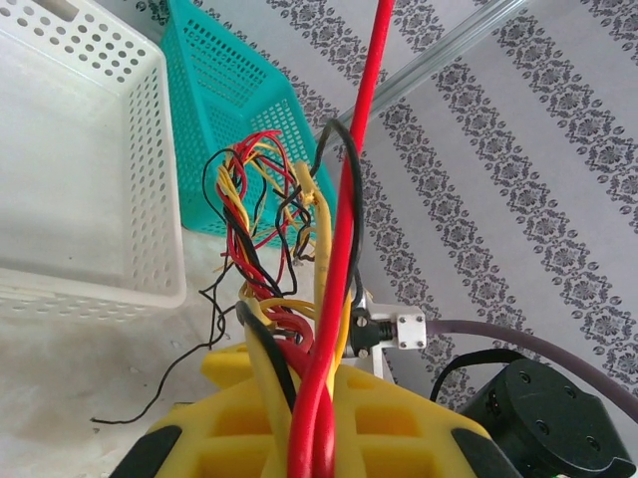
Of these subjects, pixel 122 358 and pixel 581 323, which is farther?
pixel 581 323

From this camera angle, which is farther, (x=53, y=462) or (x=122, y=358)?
(x=122, y=358)

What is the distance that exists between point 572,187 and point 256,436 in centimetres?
74.9

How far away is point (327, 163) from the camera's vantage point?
95.7cm

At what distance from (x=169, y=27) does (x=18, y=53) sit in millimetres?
174

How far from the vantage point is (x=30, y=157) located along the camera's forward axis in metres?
0.357

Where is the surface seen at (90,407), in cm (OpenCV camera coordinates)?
(-17.1, 12.8, 29.9)

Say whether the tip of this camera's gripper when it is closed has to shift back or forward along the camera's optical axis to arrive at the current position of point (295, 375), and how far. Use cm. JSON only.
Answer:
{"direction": "back", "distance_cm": 2.2}

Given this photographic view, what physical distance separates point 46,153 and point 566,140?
0.756m

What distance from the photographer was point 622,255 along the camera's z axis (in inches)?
23.59

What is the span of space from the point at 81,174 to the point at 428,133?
0.658m

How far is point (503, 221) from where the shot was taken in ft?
2.322

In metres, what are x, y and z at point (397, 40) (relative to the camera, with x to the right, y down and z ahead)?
(0.167, -0.397, 0.765)

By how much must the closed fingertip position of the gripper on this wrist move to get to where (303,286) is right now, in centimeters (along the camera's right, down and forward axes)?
(-1.5, 3.5, 52.5)

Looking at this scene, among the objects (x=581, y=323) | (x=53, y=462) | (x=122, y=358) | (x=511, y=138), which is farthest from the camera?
(x=511, y=138)

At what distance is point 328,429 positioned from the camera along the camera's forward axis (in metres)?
0.058

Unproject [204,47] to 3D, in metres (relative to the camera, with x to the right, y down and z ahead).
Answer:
(-0.163, -0.297, 0.592)

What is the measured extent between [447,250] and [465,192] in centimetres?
11.7

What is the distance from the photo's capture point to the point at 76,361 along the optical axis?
30.7 centimetres

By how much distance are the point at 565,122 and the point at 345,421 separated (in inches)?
30.62

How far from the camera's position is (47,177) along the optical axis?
36.0 centimetres

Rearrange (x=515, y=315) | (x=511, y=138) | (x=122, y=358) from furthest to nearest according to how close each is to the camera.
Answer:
(x=511, y=138) → (x=515, y=315) → (x=122, y=358)

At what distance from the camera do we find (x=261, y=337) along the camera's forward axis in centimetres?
8.0

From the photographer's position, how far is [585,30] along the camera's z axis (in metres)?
0.669

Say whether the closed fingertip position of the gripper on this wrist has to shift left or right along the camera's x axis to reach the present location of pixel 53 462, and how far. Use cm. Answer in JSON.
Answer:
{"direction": "left", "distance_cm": 17.8}

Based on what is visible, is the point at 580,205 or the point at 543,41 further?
the point at 543,41

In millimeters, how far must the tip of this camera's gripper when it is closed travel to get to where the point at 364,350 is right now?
127
